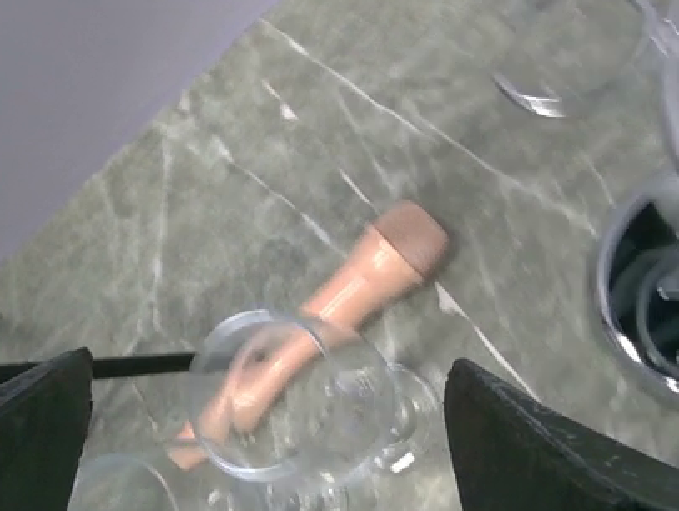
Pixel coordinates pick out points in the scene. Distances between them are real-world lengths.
So how far is point x=668, y=384 from point x=596, y=229? Answer in a sentence.
Point x=668, y=384 and point x=596, y=229 are 10.0 cm apart.
how far between point x=317, y=12 and point x=666, y=249
Answer in a sentence.
The distance separating point x=317, y=12 and point x=666, y=249 is roughly 31.2 cm.
What's the depth to point x=623, y=179? Answer in a sentence.
Relative to the camera, point x=623, y=179 sits at a depth of 41.8 cm.
Depth to point x=596, y=229, please. Answer in a sentence.
Along the camera's viewing axis, point x=596, y=229 is 41.4 cm out.
